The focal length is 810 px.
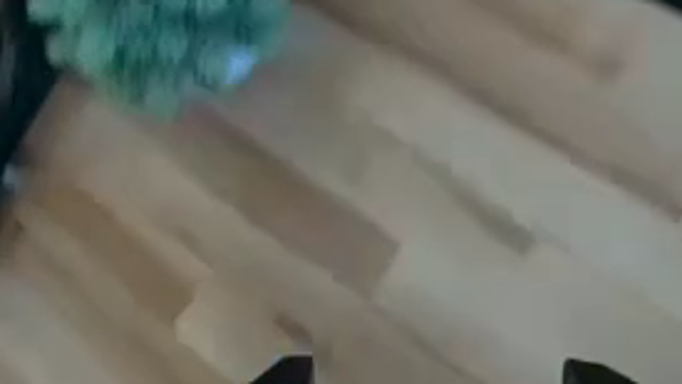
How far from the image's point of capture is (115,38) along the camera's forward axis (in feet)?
1.408

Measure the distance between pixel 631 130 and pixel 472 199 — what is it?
91 mm

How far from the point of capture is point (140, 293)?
21.03 inches

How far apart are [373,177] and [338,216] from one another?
3.1 cm

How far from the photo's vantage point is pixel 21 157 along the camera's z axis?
1.999ft

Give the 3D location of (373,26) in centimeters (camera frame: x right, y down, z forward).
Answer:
(2.0, -10.0, 49.9)

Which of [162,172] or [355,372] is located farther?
[162,172]

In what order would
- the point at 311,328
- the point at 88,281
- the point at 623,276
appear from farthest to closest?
the point at 88,281 > the point at 311,328 > the point at 623,276

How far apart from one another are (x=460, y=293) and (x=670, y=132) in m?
0.137

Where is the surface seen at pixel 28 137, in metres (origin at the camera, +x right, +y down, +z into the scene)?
(-0.231, -0.039, 0.611)

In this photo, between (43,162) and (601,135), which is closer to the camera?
(601,135)

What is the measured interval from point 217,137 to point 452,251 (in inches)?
7.16

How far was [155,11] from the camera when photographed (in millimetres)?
424

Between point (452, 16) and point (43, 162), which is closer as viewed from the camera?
point (452, 16)

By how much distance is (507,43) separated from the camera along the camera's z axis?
457mm

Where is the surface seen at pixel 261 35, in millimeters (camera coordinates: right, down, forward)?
(-43, -85, 453)

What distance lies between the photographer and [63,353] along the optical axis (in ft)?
1.811

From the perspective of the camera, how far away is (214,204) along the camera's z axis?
523 millimetres

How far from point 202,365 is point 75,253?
13.5cm

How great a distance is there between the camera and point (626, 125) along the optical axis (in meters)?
0.416

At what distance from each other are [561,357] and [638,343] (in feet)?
0.128

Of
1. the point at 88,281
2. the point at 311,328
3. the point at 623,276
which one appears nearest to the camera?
the point at 623,276

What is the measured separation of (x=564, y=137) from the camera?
1.410 ft
